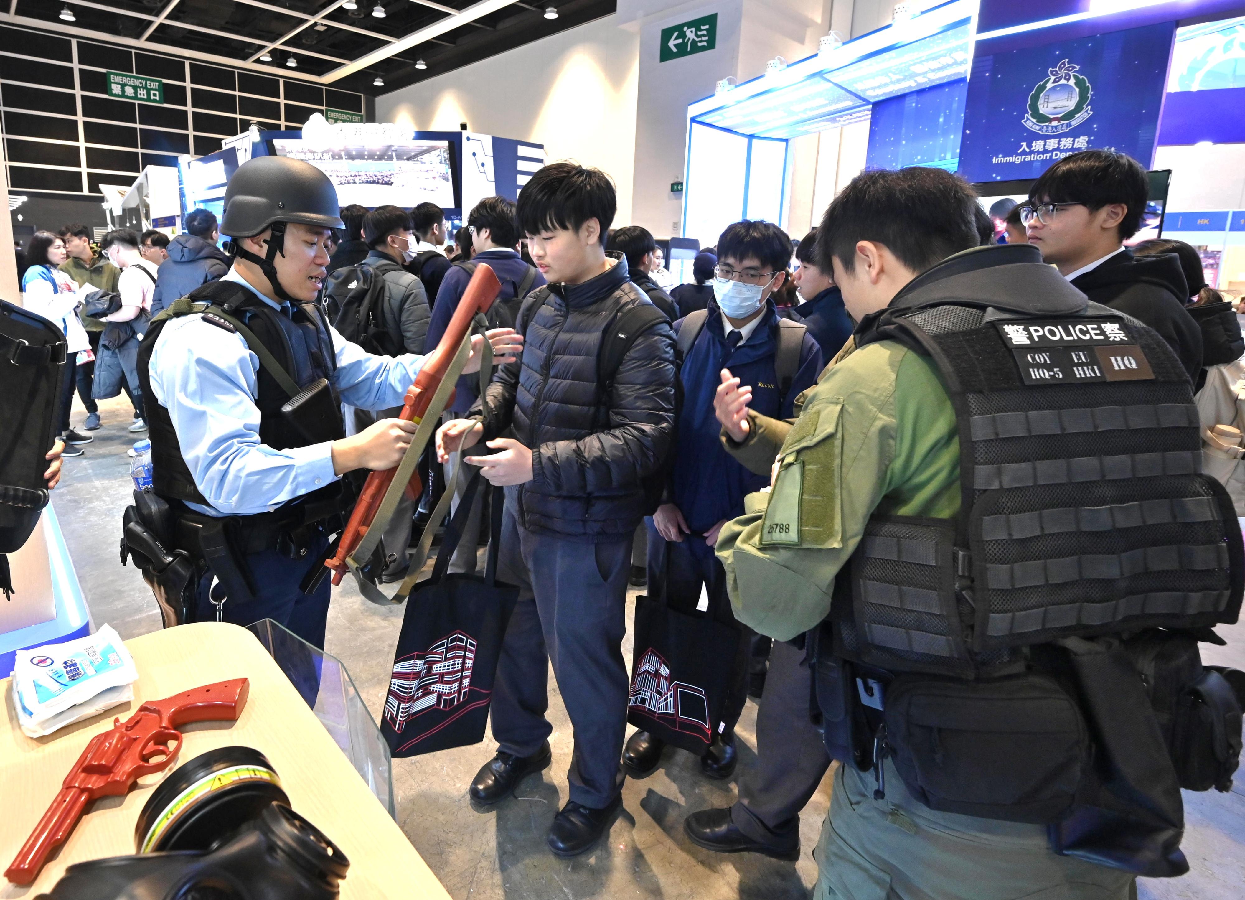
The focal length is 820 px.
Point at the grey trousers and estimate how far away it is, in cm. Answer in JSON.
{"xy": [574, 649], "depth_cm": 207.0}
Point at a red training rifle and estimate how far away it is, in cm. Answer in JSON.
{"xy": [417, 412], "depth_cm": 179.7}
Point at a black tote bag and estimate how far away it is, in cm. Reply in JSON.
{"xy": [448, 648], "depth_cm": 204.7}
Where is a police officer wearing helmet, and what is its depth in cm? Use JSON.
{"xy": [265, 407], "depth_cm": 178.7}
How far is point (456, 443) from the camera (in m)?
1.921
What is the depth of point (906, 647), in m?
1.225
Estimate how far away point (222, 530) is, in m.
1.819
